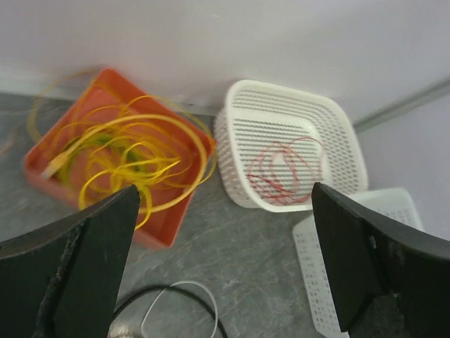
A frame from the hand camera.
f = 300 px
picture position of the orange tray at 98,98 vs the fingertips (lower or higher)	higher
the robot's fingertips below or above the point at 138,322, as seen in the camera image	above
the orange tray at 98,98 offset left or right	left: 19 centimetres
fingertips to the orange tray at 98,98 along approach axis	27 centimetres
